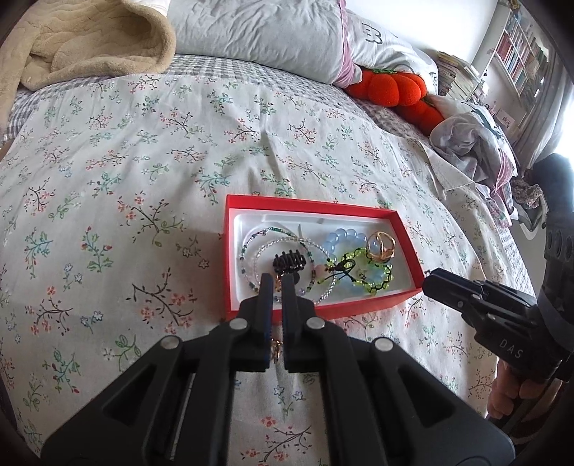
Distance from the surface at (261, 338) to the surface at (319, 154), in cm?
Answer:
Roughly 34.5 cm
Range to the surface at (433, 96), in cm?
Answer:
Roughly 64.1 cm
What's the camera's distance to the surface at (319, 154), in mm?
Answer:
Roughly 365 mm
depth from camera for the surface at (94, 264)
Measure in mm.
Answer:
Roughly 142 mm
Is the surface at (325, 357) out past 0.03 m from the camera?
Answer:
Yes
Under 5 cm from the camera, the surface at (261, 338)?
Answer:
No
